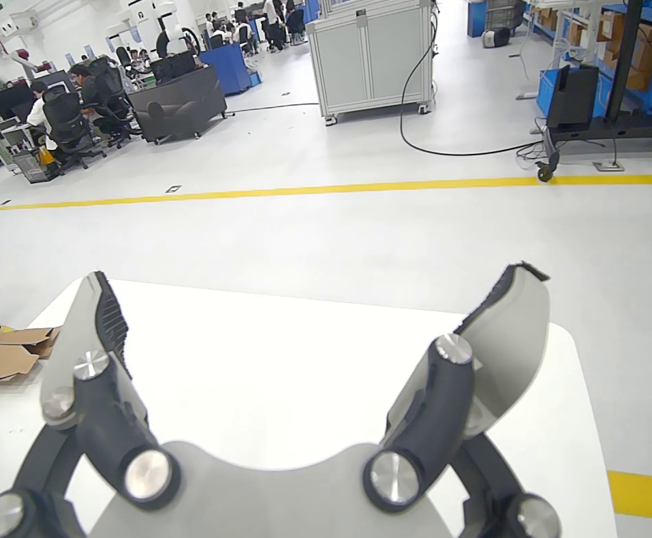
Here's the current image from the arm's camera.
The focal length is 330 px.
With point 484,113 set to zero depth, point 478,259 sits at -115 centimetres.
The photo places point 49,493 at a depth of 6 centimetres.
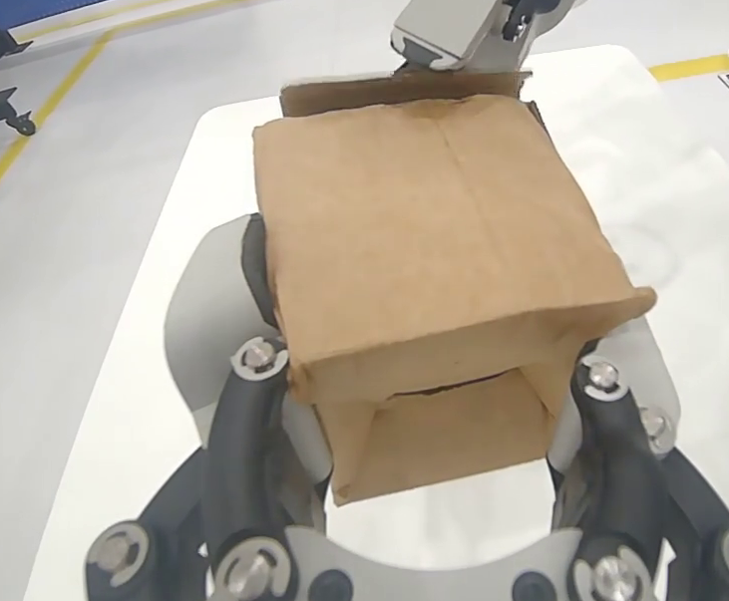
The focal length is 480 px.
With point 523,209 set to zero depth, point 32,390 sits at 121 centimetres.
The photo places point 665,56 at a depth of 147 centimetres.
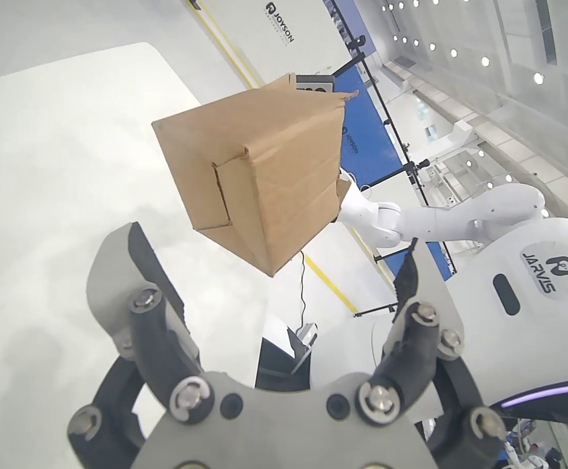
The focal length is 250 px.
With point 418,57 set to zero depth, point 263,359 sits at -499 centimetres.
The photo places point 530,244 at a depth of 35 centimetres.
